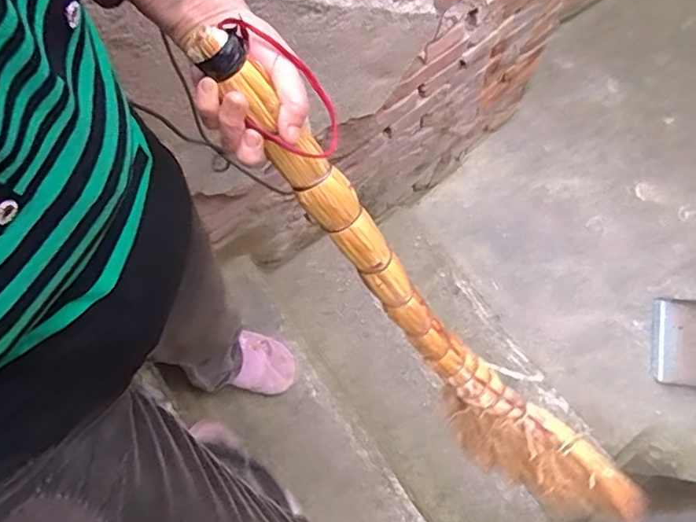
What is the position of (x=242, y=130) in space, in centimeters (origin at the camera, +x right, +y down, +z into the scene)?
(-7.6, -9.4, 40.6)

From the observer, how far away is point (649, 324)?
1.704 meters

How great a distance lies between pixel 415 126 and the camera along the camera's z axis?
4.428ft

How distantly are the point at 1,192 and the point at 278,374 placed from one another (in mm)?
929

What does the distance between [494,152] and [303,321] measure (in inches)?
36.17

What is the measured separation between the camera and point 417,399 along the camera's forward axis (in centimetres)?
131.7

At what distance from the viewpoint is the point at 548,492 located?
82.5cm

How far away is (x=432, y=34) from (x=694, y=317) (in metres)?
1.236

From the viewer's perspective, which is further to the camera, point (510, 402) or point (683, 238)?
point (683, 238)

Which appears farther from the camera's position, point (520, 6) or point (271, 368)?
point (520, 6)

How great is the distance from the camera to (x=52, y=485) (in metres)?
0.395

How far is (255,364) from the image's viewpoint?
1129 millimetres

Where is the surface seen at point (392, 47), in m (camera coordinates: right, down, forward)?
(0.081, -0.384, 0.996)

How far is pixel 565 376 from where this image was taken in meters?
1.651

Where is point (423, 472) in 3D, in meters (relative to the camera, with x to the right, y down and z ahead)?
(0.172, 0.481, 1.279)

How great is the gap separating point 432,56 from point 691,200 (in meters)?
1.238

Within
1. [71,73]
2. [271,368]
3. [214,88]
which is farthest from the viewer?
[271,368]

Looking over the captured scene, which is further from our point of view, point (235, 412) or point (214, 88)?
point (235, 412)

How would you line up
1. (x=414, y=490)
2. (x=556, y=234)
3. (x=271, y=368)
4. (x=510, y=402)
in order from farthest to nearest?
(x=556, y=234)
(x=414, y=490)
(x=271, y=368)
(x=510, y=402)

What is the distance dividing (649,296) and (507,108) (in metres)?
0.740

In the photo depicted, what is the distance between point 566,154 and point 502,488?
1140 mm

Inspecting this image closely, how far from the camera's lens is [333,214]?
0.474 m

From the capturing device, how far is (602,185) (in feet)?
6.059
